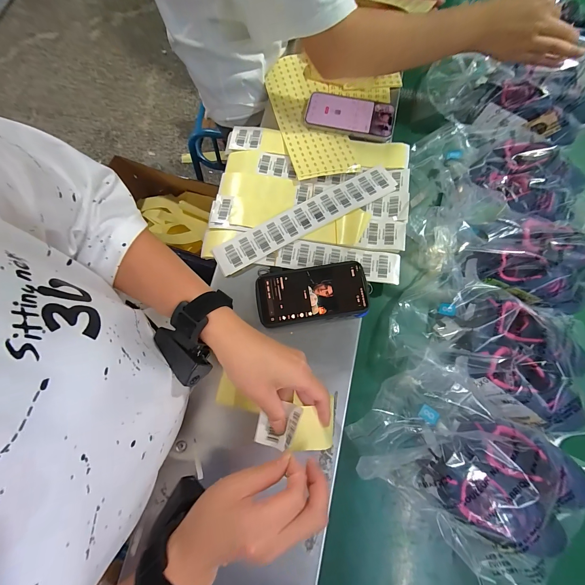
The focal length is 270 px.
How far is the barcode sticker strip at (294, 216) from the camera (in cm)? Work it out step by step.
Opposite edges: (218, 264), (389, 174)
Real size across the line of sight ≈ 32.2 cm
Apparent size = √((389 - 218)² + (264 - 174)²) = 193 px
Distance = focal length × real size / apparent size = 270 × 32.2 / 193 = 45.0 cm
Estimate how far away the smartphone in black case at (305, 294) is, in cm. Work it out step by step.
Opposite edges: (256, 300), (368, 285)
Real size across the line of sight ≈ 17.3 cm
Apparent size = √((368 - 256)² + (300 - 285)²) = 113 px
Distance = focal length × real size / apparent size = 270 × 17.3 / 113 = 41.3 cm
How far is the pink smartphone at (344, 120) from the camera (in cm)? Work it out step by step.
Opposite edges: (306, 110), (394, 124)
Real size across the line of sight ≈ 16.4 cm
Apparent size = √((394 - 306)² + (124 - 110)²) = 89 px
Distance = focal length × real size / apparent size = 270 × 16.4 / 89 = 49.8 cm
